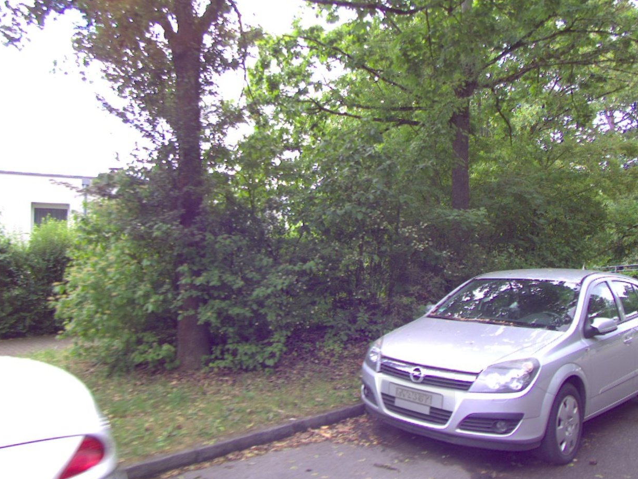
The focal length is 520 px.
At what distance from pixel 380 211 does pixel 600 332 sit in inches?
129

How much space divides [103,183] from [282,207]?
318cm

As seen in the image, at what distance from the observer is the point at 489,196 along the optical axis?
11.5 metres

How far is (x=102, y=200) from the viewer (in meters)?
6.38

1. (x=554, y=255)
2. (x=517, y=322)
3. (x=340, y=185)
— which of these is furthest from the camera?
(x=554, y=255)

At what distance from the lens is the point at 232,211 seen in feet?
23.8

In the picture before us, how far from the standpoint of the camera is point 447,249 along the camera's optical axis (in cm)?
841

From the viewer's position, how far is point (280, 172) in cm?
758

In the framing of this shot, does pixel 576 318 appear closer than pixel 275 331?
Yes

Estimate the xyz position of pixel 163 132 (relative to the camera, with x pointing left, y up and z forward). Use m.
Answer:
(1.94, 1.28, 6.36)

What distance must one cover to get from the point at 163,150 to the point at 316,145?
2922 mm

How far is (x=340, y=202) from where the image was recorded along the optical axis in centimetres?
800

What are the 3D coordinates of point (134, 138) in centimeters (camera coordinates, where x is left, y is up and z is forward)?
(237, 124, 649)

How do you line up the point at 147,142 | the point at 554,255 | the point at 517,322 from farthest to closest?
the point at 554,255 > the point at 147,142 > the point at 517,322

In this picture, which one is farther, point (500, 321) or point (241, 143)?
point (241, 143)

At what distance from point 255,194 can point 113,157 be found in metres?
2.50

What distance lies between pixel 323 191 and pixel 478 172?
259 inches

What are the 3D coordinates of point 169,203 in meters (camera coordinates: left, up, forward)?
(1.88, 0.43, 6.35)

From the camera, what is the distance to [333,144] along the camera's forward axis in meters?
7.85

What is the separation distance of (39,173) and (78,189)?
11.9 meters

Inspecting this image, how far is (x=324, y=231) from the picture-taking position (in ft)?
24.9

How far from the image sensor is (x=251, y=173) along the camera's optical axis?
7561 millimetres

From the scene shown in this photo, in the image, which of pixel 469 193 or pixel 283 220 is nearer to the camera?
pixel 283 220
